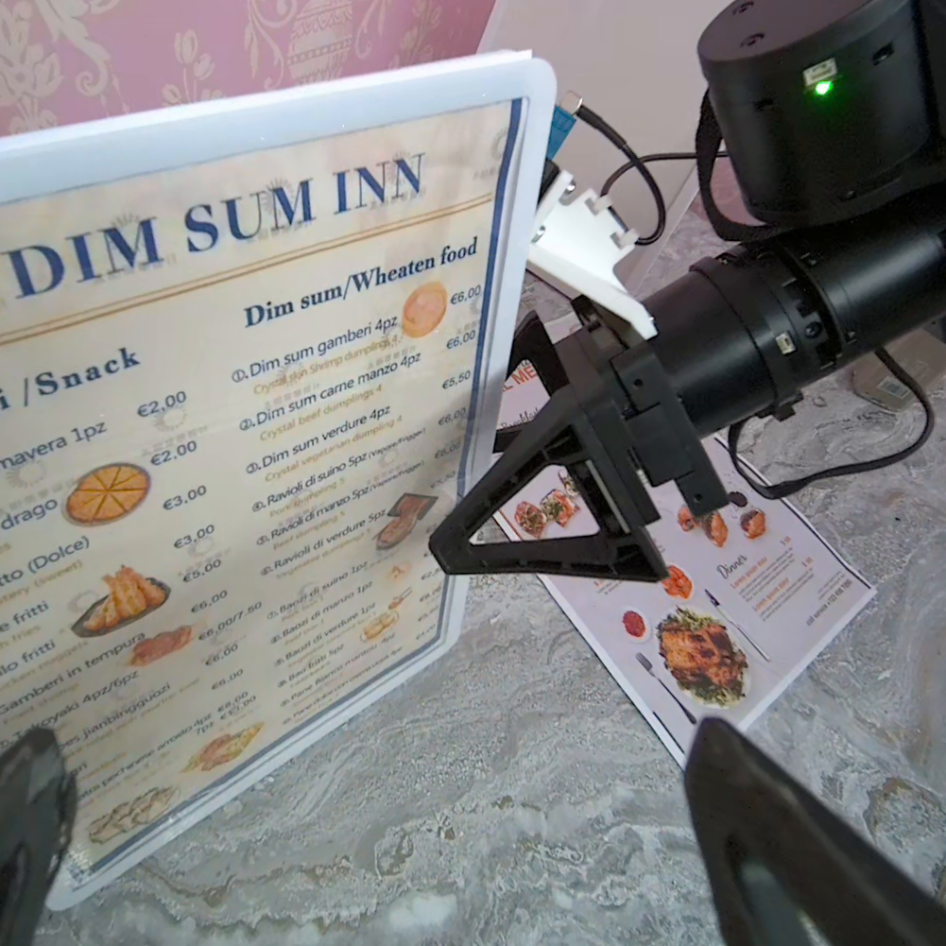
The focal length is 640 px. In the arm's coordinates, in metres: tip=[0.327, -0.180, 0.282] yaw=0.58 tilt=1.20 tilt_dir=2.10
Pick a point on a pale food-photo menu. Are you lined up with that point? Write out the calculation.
Pale food-photo menu: at (736, 610)
Where the gripper would land, going straight down: (299, 915)
Offset right in the image ~ 0.278 m
Offset up in the image ~ 0.155 m
Image right, in the arm's axes = (cos(yaw), sin(yaw)) = (cos(0.58), sin(0.58)) = (0.836, 0.548)
Image up, in the arm's axes = (-sin(yaw), cos(yaw)) = (-0.548, 0.836)
Move = offset right * image right + offset up * image up = 0.278 * (0.836, 0.548) + 0.155 * (-0.548, 0.836) = (0.147, 0.282) m
New position = tip + move = (0.327, -0.180) + (0.147, 0.282) = (0.474, 0.102) m
Length of the move = sqrt(0.147**2 + 0.282**2) = 0.318 m
Lined up (within 0.02 m)? 0.318 >= 0.02, so no
